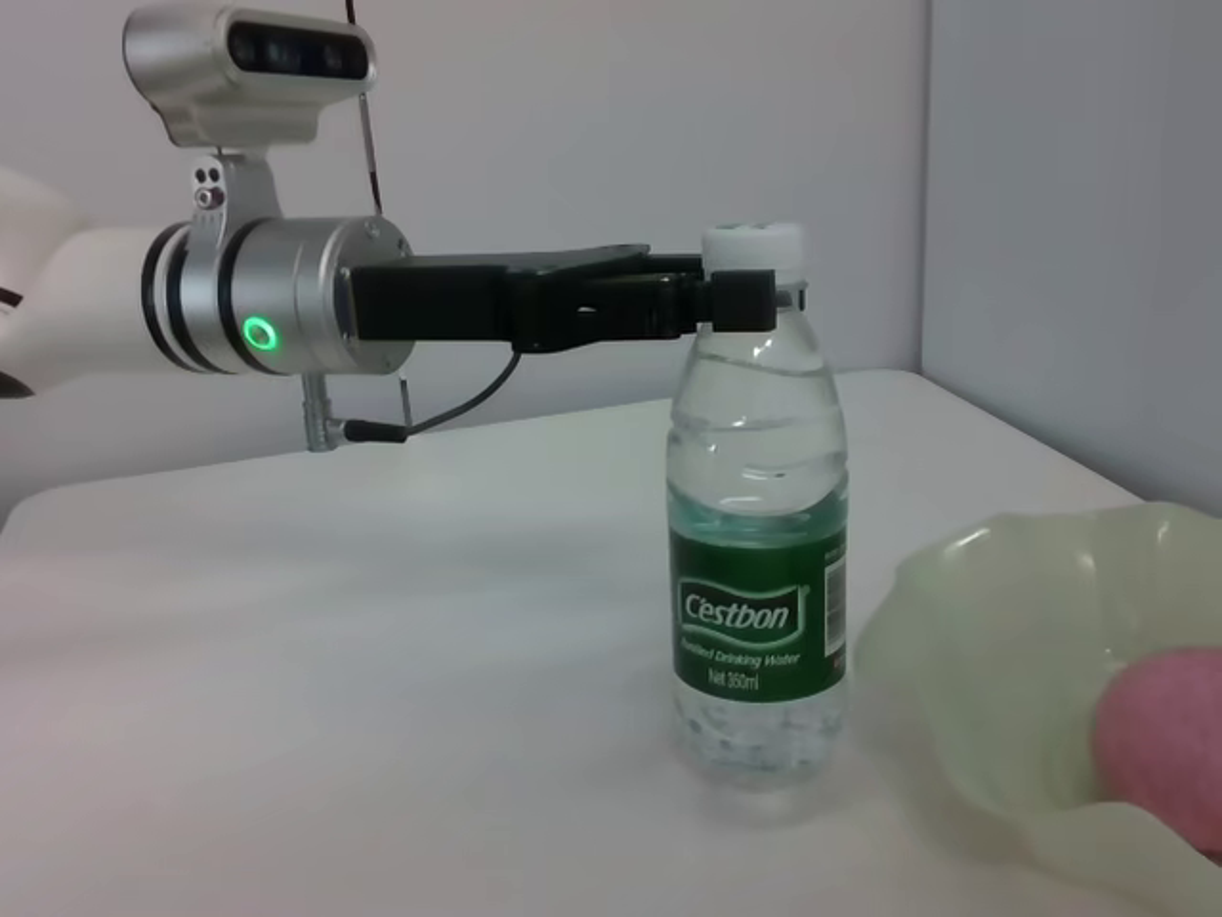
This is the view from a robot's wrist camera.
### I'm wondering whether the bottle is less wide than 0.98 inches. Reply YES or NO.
NO

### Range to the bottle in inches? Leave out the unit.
13.4

